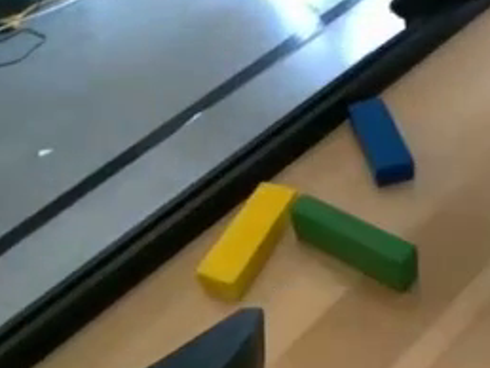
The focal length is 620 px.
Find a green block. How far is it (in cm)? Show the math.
Position in the image: (348, 238)
Edges: (291, 211), (417, 273)
Size in pixels = √((417 - 291)² + (273 - 211)²) = 140 px
Actual size ≈ 7.9 cm
Distance from the camera = focal length × actual size / size in pixels = 620 × 7.9 / 140 = 35.0 cm
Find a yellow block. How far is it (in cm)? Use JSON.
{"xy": [230, 266], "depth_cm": 33.3}
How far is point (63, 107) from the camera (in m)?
2.20
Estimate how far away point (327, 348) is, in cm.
30.6
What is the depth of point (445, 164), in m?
0.39
